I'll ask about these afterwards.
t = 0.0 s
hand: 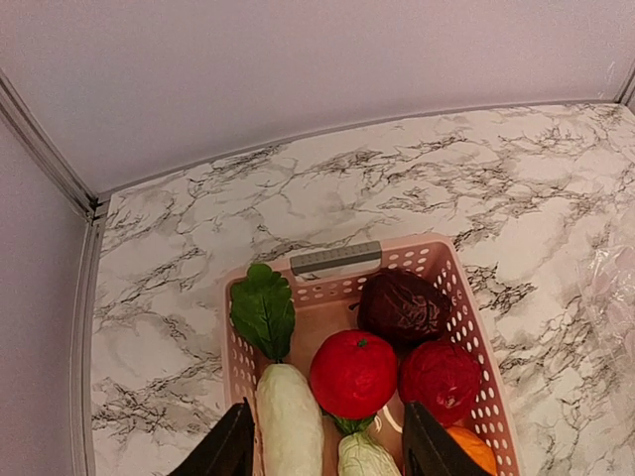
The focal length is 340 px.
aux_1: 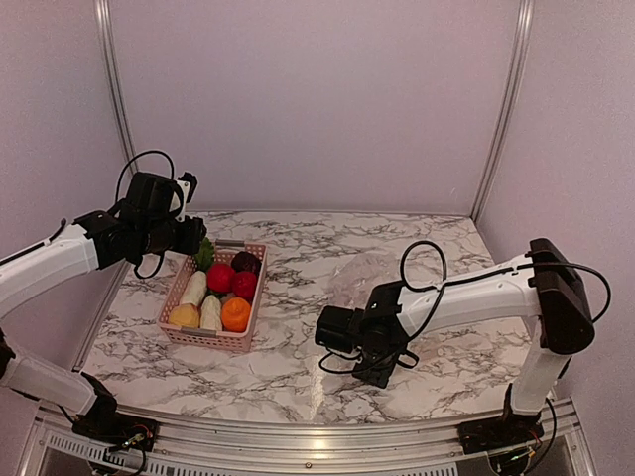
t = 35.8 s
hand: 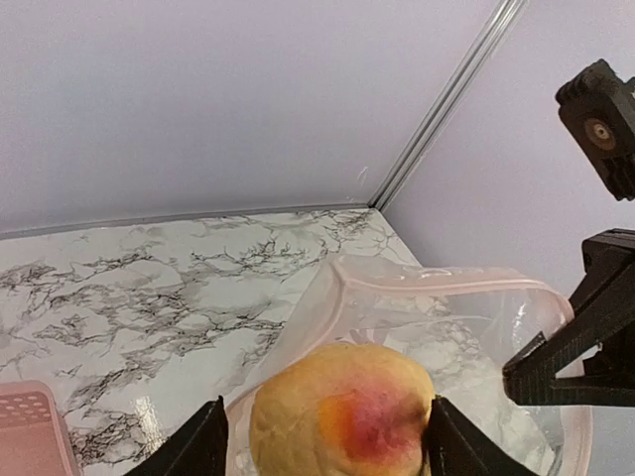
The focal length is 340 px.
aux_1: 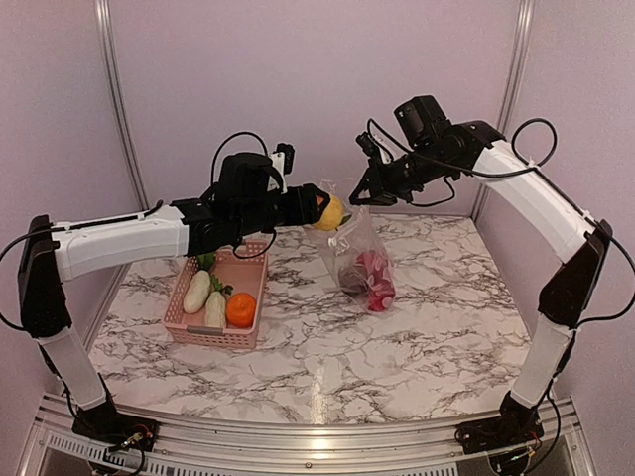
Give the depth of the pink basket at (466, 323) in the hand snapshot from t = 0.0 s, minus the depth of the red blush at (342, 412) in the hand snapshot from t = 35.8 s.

18.7 centimetres

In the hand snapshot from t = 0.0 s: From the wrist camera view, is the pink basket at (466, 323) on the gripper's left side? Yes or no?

no

